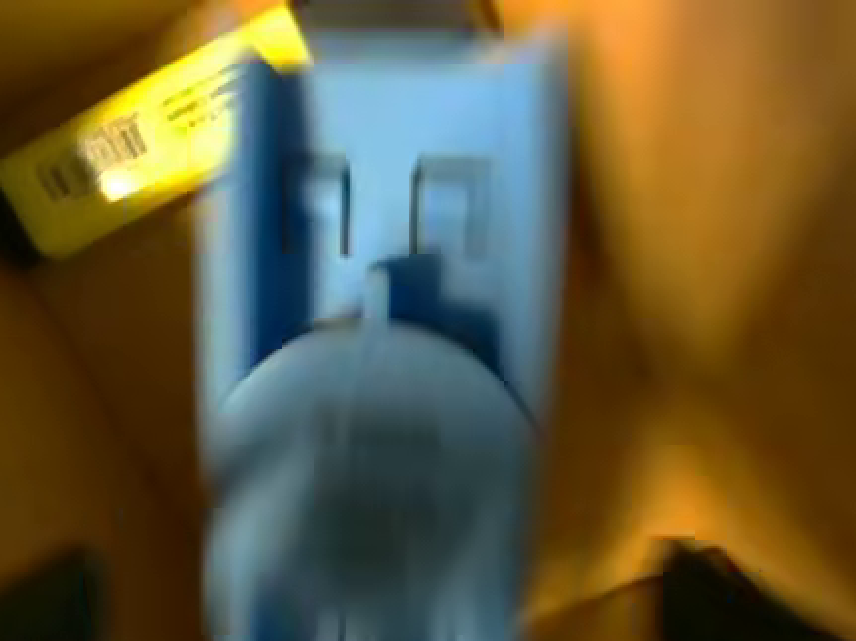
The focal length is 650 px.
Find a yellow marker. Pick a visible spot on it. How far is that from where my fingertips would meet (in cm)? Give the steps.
Where the fingertips would meet: pixel (370, 590), depth ≈ 9.5 cm
Yellow marker: pixel (136, 151), depth ≈ 14.8 cm
Ahead = object depth − fingertip depth = 14.8 − 9.5 = 5.3 cm
Right of the fingertips ≈ -5.4 cm
Down from the fingertips ≈ -8.2 cm
Straight-line distance = √(ahead² + right² + down²) = √(5.3² + (-5.4)² + (-8.2)²) = 11.2 cm
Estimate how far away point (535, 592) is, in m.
0.179
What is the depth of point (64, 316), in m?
0.163
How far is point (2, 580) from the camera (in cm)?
11.5
